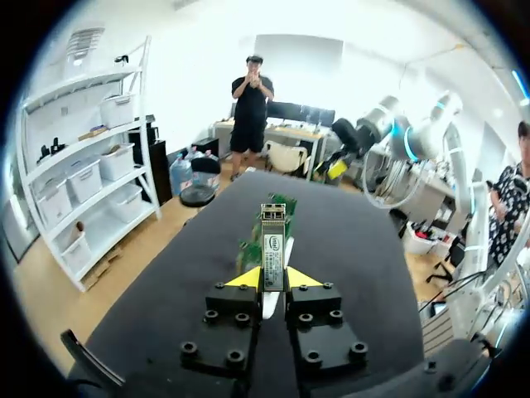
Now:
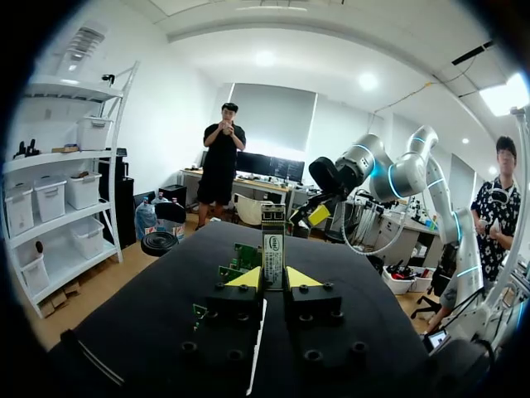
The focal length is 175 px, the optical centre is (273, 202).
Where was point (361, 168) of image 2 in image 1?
[379, 129]
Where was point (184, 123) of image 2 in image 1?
[209, 80]
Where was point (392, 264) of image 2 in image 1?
[417, 221]
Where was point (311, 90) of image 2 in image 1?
[338, 39]
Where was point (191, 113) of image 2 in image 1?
[215, 68]
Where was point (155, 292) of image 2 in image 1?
[202, 237]
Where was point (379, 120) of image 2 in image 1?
[411, 73]
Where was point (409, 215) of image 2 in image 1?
[438, 174]
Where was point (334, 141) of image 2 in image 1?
[364, 90]
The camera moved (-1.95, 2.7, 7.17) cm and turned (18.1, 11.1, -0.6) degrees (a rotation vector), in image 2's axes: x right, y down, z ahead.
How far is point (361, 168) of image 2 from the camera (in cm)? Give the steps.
Same point in image 1: (379, 129)
Lens distortion: too large to triangulate
Estimated depth ≈ 39.8 cm
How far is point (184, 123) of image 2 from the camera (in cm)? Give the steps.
Same point in image 1: (209, 80)
Lens distortion: too large to triangulate
Estimated depth ≈ 234.7 cm
